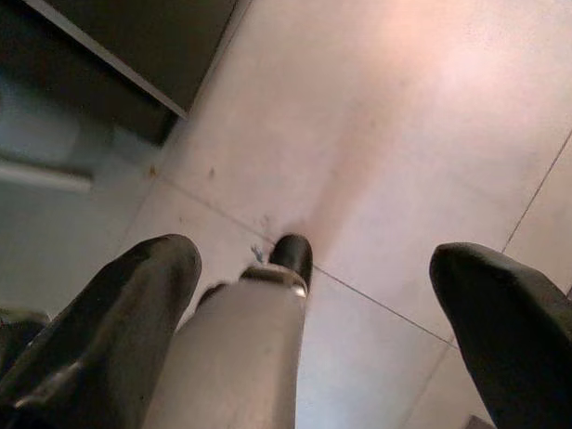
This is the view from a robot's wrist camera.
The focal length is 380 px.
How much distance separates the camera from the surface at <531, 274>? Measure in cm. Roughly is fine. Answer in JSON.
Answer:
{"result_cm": 7}
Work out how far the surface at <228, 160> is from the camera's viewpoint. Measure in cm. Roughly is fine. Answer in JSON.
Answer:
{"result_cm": 63}
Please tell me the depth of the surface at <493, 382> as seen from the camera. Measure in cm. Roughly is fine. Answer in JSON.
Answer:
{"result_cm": 8}
